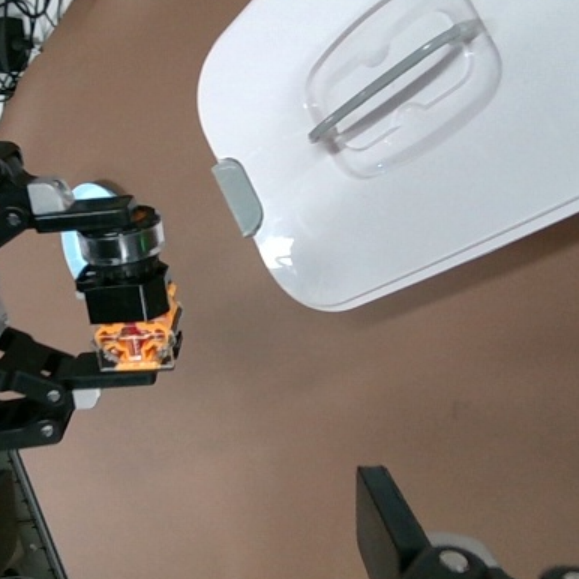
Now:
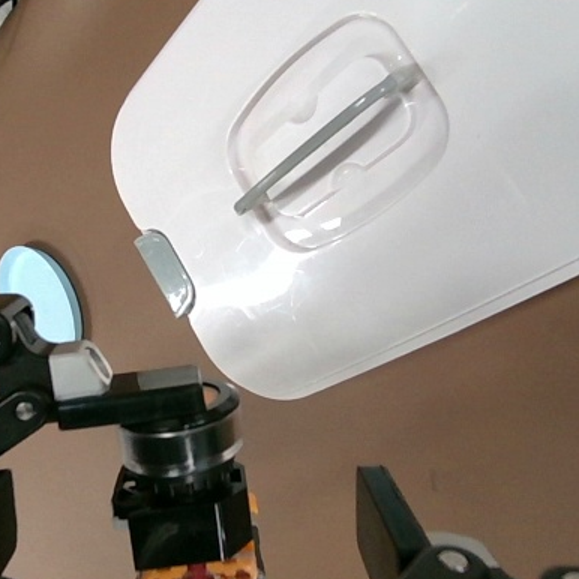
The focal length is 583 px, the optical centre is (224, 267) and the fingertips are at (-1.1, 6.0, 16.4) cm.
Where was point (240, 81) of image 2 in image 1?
[322, 28]
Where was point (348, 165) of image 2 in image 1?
[411, 104]
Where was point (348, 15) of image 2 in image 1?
out of view
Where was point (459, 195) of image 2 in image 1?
[504, 132]
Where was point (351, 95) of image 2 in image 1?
[420, 41]
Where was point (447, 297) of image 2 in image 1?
[484, 220]
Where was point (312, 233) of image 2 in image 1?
[373, 163]
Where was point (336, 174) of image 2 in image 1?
[399, 112]
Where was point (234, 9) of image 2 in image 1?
out of view
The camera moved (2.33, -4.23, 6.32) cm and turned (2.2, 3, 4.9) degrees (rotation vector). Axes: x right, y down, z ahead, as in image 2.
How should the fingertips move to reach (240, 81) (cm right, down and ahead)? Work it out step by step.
Match in image 1: (322, 28)
Lens distortion: small
Corrected for the turn = (322, 28) rotated by (-2.2, -3, -4.9) degrees = (270, 49)
Shift in y = 49 - 81 = -32 px
Pixels from centre = 49 - 267 = -218 px
Depth = (focal length * move down - pixels from centre * move ahead) / shift = (583 * (-4.23) - (-218) * 6.32) / (-32) = (-2466.09 - (-1377.76)) / (-32) = -1088.33 / (-32) = 34.0 cm
Right of the camera = (x - centre x) * depth / focal length = (240 - 224) * 34.0 / 583 = 0.9 cm
Down from the camera = (y - centre y) * depth / focal length = (81 - 267) * 34.0 / 583 = -10.8 cm
Offset = (right, down, depth) - fingertips = (0.9, -10.8, 34.0) - (-1.1, 6.0, 16.4) = (2.0, -16.8, 17.6) cm
Would closing now pinch that exact spot? no
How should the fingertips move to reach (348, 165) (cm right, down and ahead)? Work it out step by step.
Match in image 1: (411, 104)
Lens distortion: small
Corrected for the turn = (411, 104) rotated by (-2.2, -3, -4.9) degrees = (363, 116)
Shift in y = 116 - 165 = -49 px
Pixels from centre = 116 - 267 = -151 px
Depth = (focal length * move down - pixels from centre * move ahead) / shift = (583 * (-4.23) - (-151) * 6.32) / (-49) = (-2466.09 - (-954.32)) / (-49) = -1511.77 / (-49) = 30.9 cm
Right of the camera = (x - centre x) * depth / focal length = (348 - 224) * 30.9 / 583 = 6.6 cm
Down from the camera = (y - centre y) * depth / focal length = (165 - 267) * 30.9 / 583 = -5.4 cm
Offset = (right, down, depth) - fingertips = (6.6, -5.4, 30.9) - (-1.1, 6.0, 16.4) = (7.7, -11.4, 14.5) cm
Would closing now pinch that exact spot? no
